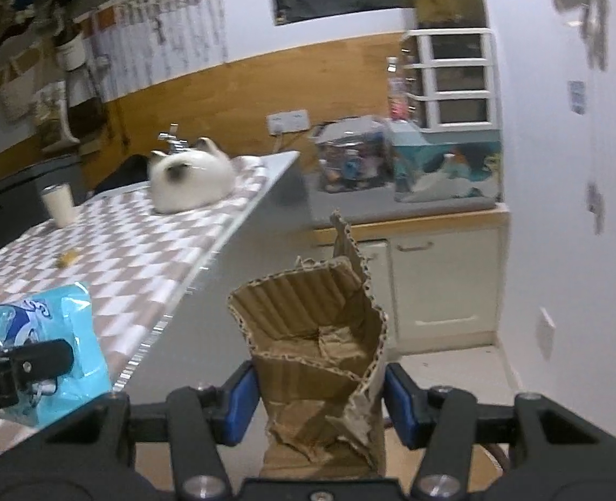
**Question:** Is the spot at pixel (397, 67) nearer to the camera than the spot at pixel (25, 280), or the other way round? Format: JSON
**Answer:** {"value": "spot at pixel (25, 280)"}

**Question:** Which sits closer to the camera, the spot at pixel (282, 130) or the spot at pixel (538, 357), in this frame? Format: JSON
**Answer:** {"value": "spot at pixel (538, 357)"}

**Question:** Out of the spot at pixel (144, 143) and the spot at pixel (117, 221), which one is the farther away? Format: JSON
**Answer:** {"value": "spot at pixel (144, 143)"}

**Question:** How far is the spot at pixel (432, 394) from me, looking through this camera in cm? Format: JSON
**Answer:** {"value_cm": 9.3}

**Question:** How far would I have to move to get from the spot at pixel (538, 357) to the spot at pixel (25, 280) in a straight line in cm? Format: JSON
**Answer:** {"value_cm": 114.6}

